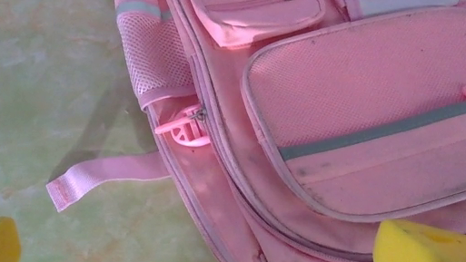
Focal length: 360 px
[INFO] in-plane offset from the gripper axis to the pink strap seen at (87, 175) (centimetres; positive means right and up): -9.1, -12.6
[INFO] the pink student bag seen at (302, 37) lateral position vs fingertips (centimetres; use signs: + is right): 8.2
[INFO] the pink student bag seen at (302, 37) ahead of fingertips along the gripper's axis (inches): 8.0
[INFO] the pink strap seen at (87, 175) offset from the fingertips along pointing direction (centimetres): 16.1
